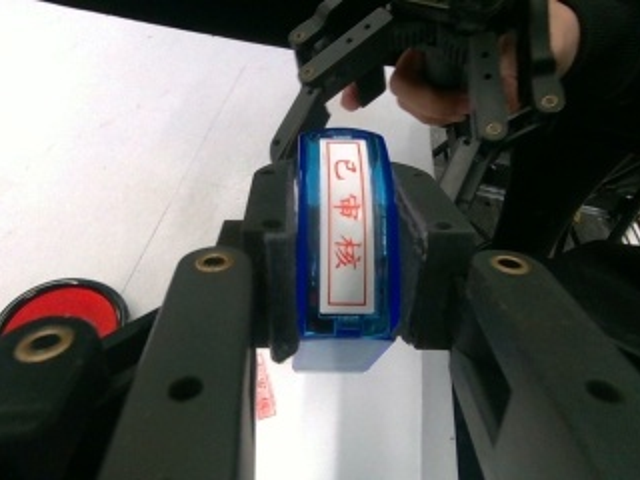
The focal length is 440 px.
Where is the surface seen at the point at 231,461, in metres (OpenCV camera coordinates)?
(-0.009, 0.023, 0.044)

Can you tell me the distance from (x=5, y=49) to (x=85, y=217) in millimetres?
258

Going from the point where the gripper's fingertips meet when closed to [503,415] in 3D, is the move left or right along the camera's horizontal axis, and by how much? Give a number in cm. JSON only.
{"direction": "right", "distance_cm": 2.8}

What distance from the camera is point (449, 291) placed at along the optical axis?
0.087 metres

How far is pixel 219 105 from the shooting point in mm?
401

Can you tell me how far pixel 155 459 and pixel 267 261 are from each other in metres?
0.044

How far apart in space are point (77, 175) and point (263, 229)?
292 millimetres

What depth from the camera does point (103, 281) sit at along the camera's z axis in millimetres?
260

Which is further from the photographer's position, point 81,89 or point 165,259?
point 81,89

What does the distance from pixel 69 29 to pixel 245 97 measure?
0.221m

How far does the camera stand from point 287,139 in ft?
0.613

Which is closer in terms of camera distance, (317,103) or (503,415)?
(503,415)

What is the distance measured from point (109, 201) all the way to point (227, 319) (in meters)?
0.277

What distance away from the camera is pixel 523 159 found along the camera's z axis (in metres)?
0.385

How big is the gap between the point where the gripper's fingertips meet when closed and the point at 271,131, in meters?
0.295

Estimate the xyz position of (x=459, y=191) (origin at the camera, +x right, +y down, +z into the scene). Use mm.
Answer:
(51, -18, 162)

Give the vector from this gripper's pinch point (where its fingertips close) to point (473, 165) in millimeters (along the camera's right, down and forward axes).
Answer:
(56, -24, 56)

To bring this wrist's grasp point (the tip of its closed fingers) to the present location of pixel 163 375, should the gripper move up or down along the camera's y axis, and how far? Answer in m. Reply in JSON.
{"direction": "down", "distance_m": 0.022}

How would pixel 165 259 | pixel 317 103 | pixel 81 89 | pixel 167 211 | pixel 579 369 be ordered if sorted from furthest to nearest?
1. pixel 81 89
2. pixel 167 211
3. pixel 165 259
4. pixel 317 103
5. pixel 579 369

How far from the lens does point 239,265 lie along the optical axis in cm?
7.8

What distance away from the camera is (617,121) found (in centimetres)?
31.2

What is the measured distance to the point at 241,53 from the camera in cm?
47.1

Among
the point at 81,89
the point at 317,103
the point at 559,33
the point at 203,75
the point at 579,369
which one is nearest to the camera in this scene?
the point at 579,369

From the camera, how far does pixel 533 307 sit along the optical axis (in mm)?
68

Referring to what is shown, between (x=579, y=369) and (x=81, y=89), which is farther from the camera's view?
(x=81, y=89)

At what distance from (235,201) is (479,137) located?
0.199 meters

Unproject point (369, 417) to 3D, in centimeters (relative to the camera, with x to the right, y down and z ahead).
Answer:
(2.6, 9.3, 22.9)
